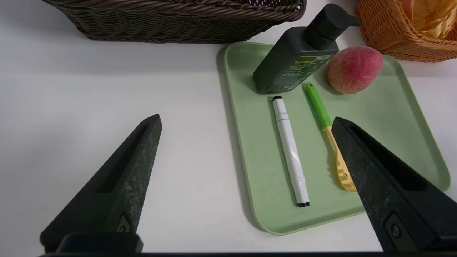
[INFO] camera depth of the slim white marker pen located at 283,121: 31.7 centimetres.
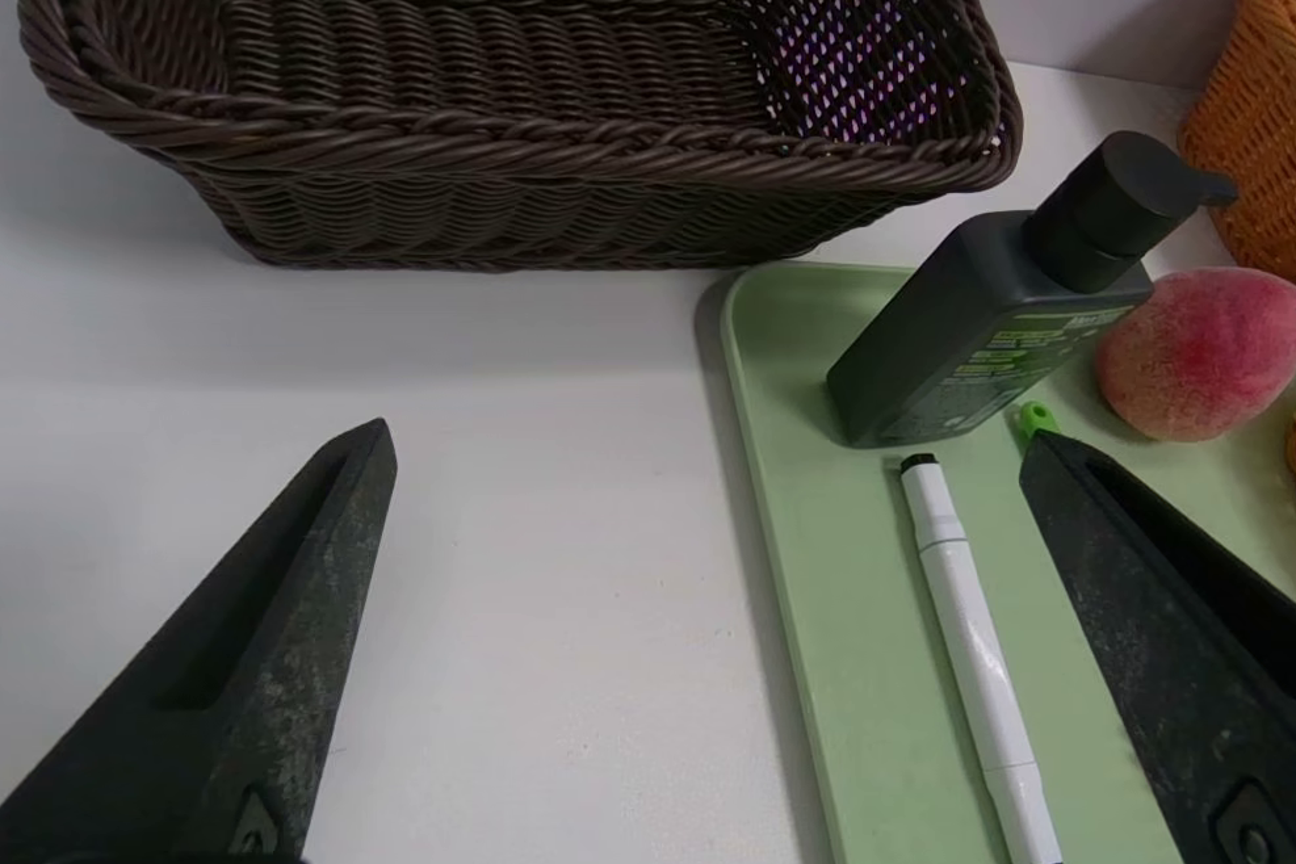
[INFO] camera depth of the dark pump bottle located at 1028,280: 25.2 centimetres.
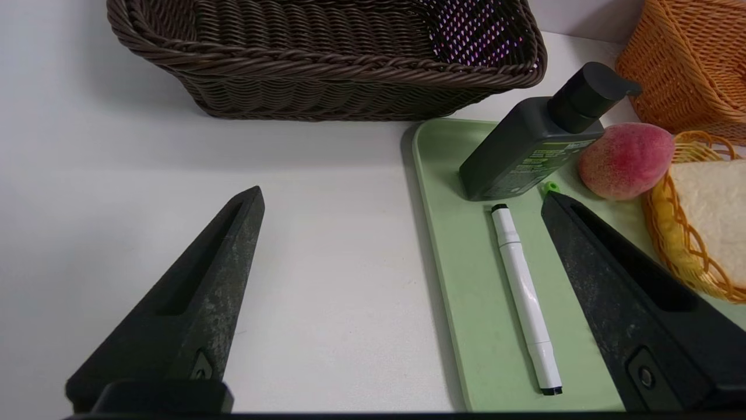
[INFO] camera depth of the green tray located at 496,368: 27.9 centimetres.
